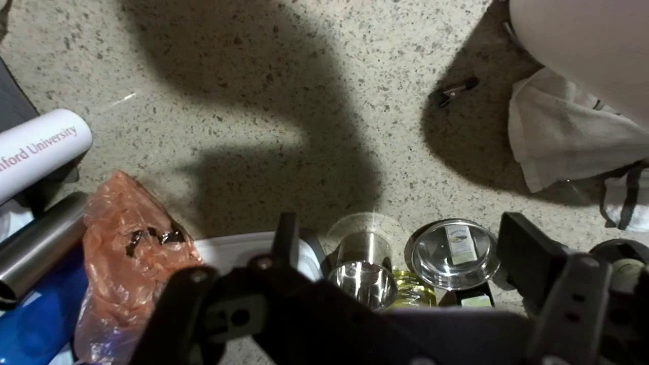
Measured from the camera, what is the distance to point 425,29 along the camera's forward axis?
439mm

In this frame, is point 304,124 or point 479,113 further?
point 304,124

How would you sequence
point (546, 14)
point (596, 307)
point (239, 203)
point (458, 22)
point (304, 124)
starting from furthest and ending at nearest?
point (239, 203) > point (304, 124) > point (458, 22) > point (546, 14) > point (596, 307)

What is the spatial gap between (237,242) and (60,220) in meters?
0.280

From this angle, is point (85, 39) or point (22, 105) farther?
point (22, 105)

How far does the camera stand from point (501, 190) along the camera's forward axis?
0.530 meters

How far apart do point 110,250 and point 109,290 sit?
0.064 m

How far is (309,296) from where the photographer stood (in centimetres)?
9.2

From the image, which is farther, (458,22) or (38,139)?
(38,139)

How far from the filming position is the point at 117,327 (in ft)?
1.912

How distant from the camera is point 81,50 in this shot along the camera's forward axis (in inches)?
20.08

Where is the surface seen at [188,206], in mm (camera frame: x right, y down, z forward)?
(-234, 40, 628)

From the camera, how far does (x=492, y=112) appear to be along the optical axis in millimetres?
477

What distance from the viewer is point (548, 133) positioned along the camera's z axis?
1.455ft

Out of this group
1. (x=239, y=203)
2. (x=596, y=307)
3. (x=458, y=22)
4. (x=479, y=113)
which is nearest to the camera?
(x=596, y=307)

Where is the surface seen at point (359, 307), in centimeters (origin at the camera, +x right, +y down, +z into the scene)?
(0.8, 3.0, 8.9)

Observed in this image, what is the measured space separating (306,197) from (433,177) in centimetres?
19.4

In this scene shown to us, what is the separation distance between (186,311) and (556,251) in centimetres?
11.9

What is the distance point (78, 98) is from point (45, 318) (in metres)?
0.330

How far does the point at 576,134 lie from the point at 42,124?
69.1 centimetres

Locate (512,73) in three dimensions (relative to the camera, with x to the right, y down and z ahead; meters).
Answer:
(0.225, -0.133, 0.451)

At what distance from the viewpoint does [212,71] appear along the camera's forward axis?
0.498m

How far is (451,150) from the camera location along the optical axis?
1.676 feet
